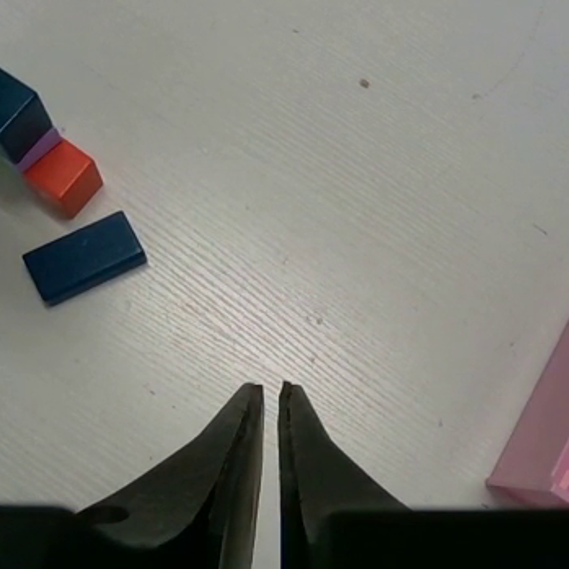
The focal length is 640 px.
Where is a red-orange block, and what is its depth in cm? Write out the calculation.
Pixel: (64, 176)
Endpoints: (46, 157), (89, 200)
Span in pixels = sqrt((89 - 46)**2 + (200 - 157)**2) = 61 px
Real span ~ 3.2 cm
Depth = focal length * real span / span in pixels = 640 * 3.2 / 61 = 33.6 cm
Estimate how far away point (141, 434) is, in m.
0.346
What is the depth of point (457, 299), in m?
0.383
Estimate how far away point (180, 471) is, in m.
0.094
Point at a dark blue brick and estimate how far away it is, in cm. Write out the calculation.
Pixel: (97, 253)
Endpoints: (34, 281), (134, 236)
Span in pixels = sqrt((134 - 34)**2 + (281 - 236)**2) = 110 px
Real span ~ 5.8 cm
Depth = focal length * real span / span in pixels = 640 * 5.8 / 110 = 33.7 cm
